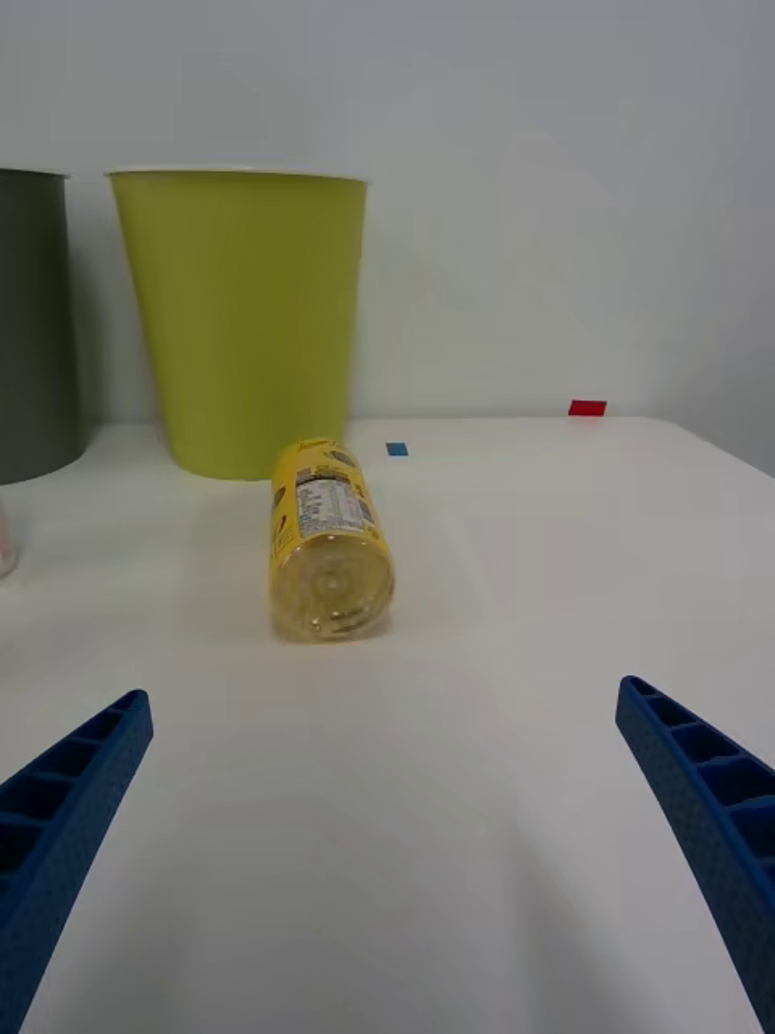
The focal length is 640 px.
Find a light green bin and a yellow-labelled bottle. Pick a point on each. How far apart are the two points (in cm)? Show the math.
Light green bin: pixel (249, 311), depth ≈ 46.7 cm
Yellow-labelled bottle: pixel (330, 554), depth ≈ 30.7 cm
Offset in the image plane ≈ 18.6 cm
Depth offset = 46.7 − 30.7 = 16.0 cm
Total distance = √(offset in the image plane² + depth offset²) = √(18.6² + 16.0²) = 24.5 cm
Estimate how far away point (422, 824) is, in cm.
23.2
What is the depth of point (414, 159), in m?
0.589
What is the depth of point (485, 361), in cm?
69.5
